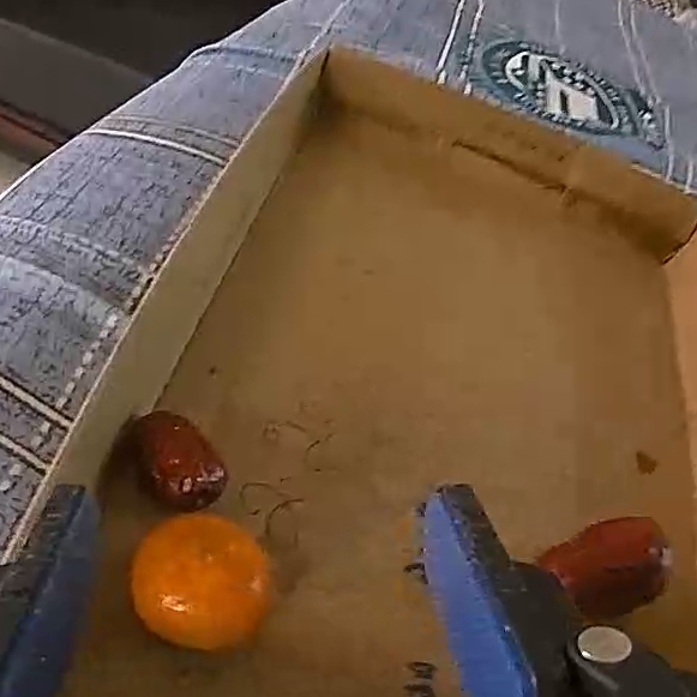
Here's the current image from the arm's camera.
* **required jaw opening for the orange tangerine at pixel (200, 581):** 0.033 metres
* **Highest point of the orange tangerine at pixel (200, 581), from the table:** 0.022 metres
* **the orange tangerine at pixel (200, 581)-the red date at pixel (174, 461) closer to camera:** the orange tangerine
